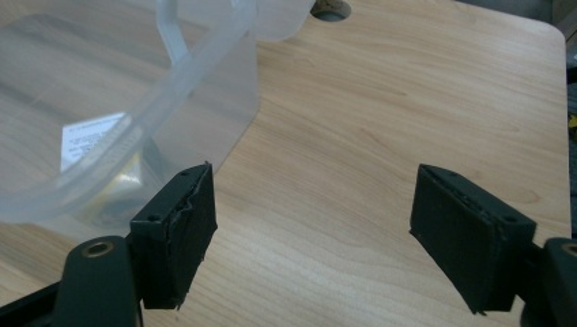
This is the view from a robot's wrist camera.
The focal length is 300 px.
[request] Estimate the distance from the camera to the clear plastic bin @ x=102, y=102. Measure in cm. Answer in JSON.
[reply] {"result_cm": 26.2}
